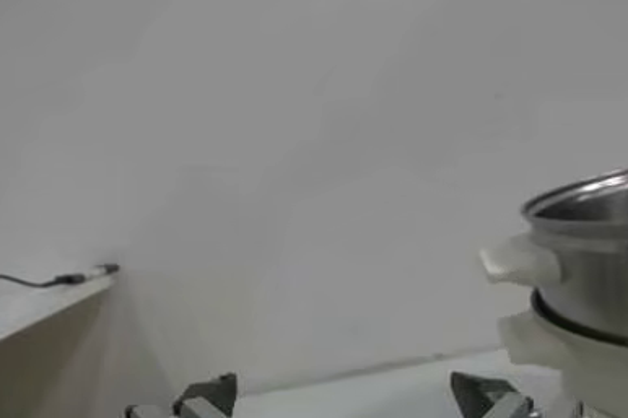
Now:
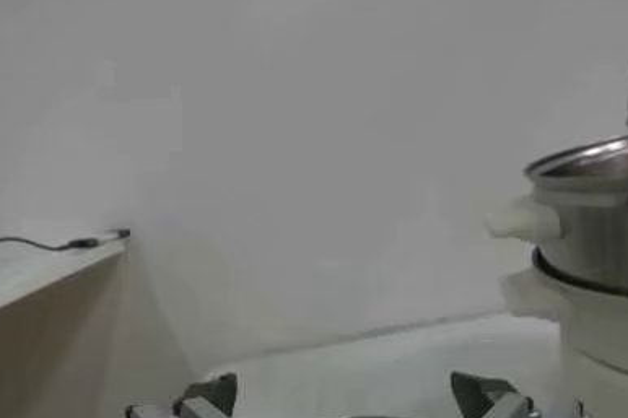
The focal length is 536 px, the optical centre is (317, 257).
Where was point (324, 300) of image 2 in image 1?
[317, 336]
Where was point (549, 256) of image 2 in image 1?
[549, 299]
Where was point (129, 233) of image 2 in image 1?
[117, 268]
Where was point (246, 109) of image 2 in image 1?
[237, 144]
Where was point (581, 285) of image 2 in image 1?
[583, 333]
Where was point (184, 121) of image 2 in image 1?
[174, 155]
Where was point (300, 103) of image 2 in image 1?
[291, 137]
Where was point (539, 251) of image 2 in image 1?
[538, 294]
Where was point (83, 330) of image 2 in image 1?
[69, 369]
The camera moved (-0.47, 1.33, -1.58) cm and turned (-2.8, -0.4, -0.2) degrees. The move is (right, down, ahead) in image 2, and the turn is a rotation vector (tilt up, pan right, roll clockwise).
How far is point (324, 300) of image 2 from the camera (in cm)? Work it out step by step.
Same point in image 1: (317, 336)
Lens distortion: small
Corrected for the turn = (317, 336) rotated by (2.8, 0.4, 0.2) degrees = (321, 309)
Disparity in y = 309 - 300 = 9 px, too small to triangulate
Depth by eye ≈ 76.1 cm
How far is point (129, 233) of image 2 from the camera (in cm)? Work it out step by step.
Same point in image 1: (117, 268)
Lens distortion: small
Corrected for the turn = (117, 268) rotated by (2.8, 0.4, 0.2) degrees = (121, 241)
Disparity in x = 121 - 129 = -8 px, too small to triangulate
Depth by eye ≈ 77.1 cm
